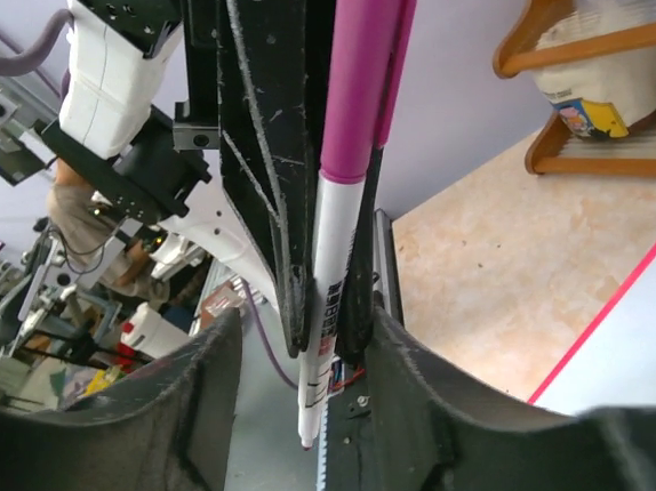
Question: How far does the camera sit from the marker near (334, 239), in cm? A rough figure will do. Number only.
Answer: 11

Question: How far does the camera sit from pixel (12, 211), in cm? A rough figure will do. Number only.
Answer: 298

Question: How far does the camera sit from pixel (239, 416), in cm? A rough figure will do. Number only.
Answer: 76

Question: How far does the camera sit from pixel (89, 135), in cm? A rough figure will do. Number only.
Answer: 39

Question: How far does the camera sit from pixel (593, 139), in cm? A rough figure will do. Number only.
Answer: 56

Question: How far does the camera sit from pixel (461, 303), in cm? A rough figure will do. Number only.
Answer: 58

